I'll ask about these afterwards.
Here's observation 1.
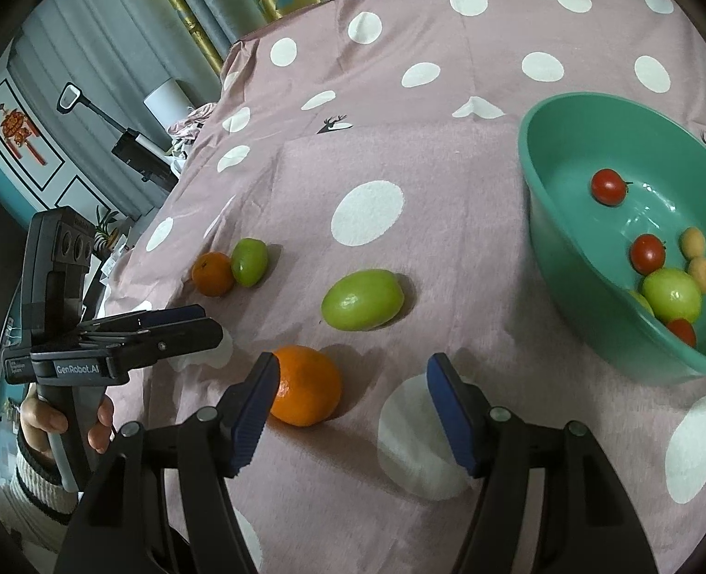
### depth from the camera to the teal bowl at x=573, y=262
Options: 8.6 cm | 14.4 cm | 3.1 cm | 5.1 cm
8.6 cm

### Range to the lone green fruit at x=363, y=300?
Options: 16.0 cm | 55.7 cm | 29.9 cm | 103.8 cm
16.0 cm

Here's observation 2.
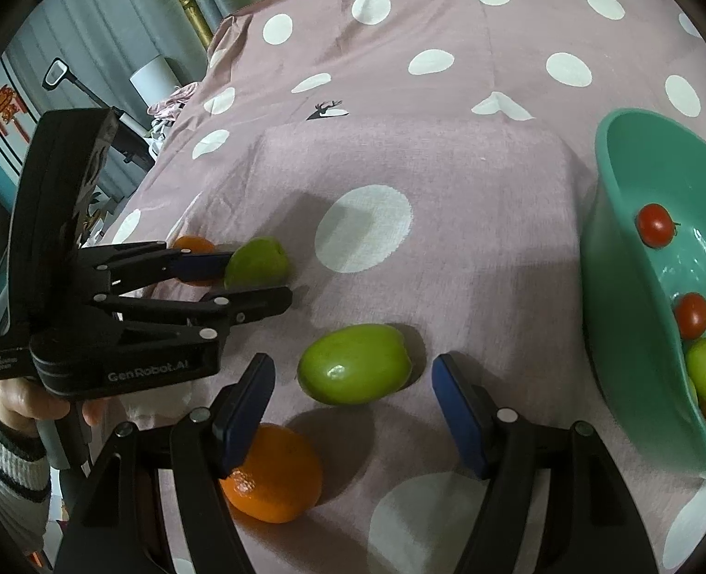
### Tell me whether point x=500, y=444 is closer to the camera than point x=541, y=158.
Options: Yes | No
Yes

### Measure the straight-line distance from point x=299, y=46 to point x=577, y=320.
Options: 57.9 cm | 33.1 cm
57.9 cm

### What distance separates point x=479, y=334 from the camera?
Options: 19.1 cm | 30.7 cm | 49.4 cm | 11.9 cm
11.9 cm

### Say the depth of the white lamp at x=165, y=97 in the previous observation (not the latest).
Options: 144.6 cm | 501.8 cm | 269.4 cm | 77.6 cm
77.6 cm

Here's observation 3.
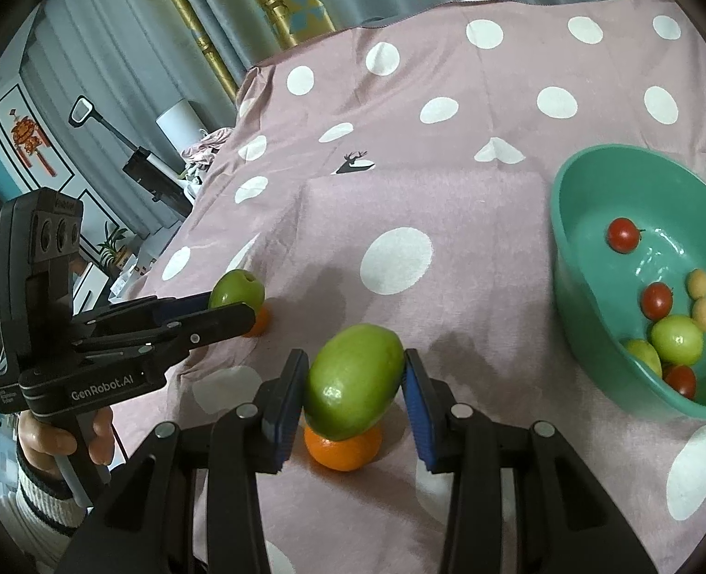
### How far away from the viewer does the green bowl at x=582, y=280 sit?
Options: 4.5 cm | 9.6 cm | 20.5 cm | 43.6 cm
9.6 cm

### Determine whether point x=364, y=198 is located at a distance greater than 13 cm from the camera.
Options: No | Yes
Yes

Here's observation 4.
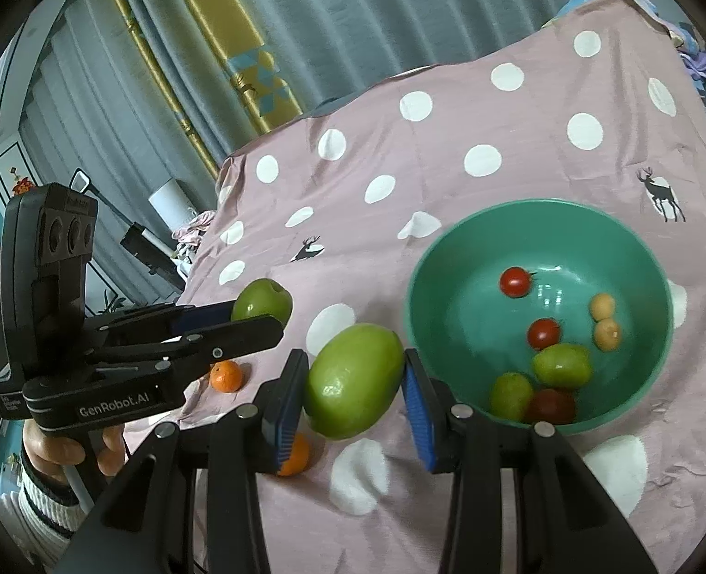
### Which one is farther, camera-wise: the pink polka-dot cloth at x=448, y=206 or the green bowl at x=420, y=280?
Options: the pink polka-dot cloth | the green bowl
the pink polka-dot cloth

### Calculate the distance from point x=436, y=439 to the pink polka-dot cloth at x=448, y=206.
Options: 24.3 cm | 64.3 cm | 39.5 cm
39.5 cm

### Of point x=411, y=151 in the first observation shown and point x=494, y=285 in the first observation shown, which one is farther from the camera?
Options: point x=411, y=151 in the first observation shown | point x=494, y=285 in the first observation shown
point x=411, y=151 in the first observation shown

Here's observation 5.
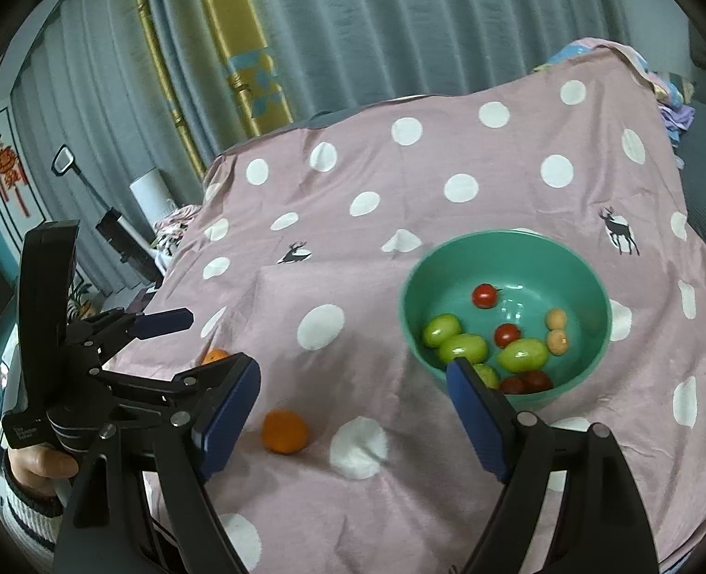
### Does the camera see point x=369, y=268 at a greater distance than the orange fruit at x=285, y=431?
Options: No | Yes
Yes

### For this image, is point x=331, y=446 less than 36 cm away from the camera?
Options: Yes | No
Yes

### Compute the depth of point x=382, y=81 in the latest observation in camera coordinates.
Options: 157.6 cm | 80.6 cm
80.6 cm

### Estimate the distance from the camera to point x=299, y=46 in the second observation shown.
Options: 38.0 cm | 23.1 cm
38.0 cm

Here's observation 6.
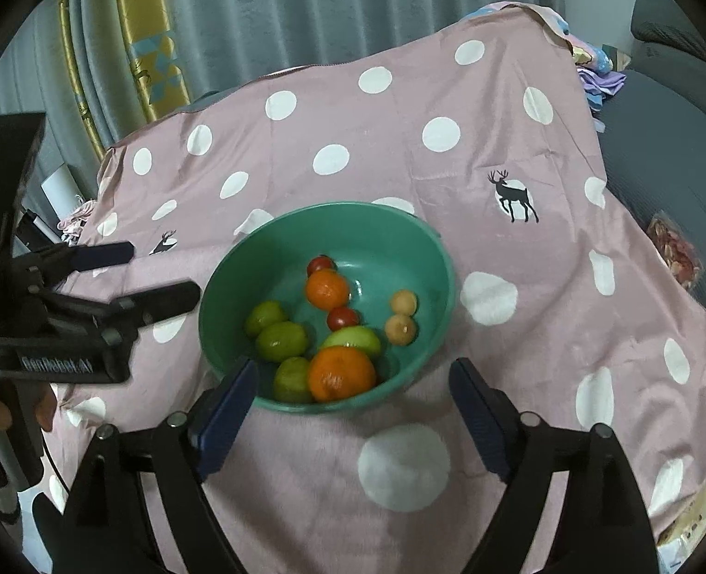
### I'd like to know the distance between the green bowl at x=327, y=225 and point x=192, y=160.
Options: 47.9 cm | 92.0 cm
47.9 cm

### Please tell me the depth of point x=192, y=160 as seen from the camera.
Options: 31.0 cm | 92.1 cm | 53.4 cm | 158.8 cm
53.4 cm

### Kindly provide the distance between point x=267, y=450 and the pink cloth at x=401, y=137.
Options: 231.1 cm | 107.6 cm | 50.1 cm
50.1 cm

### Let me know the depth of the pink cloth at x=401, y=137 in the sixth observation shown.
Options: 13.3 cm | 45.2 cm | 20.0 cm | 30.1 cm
45.2 cm

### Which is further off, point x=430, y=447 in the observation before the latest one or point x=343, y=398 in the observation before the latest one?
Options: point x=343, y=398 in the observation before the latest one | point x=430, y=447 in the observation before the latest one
point x=343, y=398 in the observation before the latest one

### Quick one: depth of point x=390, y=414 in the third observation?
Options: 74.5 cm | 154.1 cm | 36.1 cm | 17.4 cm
17.4 cm

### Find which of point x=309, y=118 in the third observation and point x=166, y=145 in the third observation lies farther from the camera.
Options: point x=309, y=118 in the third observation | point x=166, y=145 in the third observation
point x=166, y=145 in the third observation

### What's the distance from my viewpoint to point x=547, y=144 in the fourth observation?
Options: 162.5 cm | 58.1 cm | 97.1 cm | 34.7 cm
34.7 cm

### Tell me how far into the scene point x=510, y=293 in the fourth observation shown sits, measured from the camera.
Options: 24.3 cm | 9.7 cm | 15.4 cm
24.3 cm

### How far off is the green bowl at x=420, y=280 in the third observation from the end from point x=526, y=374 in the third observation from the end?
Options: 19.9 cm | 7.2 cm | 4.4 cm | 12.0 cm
12.0 cm

